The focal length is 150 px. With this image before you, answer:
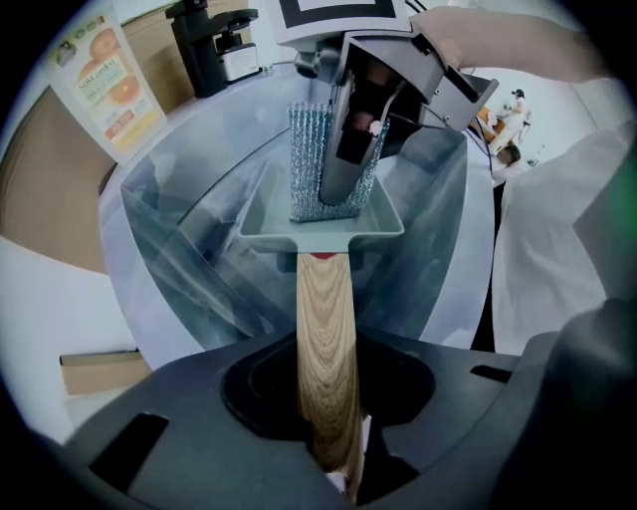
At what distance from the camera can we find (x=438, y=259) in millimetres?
102

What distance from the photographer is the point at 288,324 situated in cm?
18.0

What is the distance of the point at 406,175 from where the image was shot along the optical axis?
0.851 ft

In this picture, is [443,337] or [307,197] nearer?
[443,337]

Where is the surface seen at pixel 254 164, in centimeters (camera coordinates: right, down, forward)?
(-13.5, -17.9, 25.8)

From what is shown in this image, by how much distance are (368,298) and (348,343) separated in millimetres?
119

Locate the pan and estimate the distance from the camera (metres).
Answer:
(267, 218), 0.161 metres

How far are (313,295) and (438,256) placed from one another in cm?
10.4

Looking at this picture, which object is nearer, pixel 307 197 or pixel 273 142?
pixel 307 197

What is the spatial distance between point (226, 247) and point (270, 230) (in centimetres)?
10.8

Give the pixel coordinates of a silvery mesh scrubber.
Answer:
[304,159]

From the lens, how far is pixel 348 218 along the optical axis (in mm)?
166

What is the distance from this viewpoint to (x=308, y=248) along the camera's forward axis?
12.0 cm

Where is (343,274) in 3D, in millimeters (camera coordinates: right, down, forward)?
(16, 14, 107)

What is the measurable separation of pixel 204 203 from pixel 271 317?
9.44 inches

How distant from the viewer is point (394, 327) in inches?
4.09

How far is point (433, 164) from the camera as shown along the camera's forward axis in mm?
241

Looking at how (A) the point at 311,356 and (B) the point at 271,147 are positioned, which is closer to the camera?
(A) the point at 311,356

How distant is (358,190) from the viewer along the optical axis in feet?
0.454
